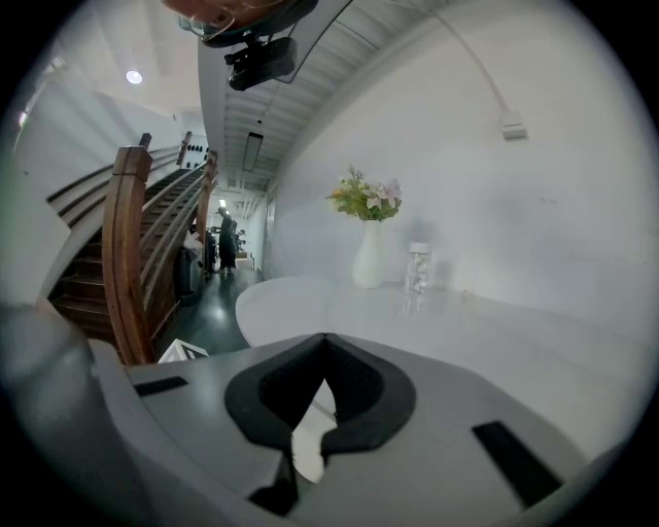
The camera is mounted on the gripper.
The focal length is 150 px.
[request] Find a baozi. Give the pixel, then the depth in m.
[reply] no baozi in this image
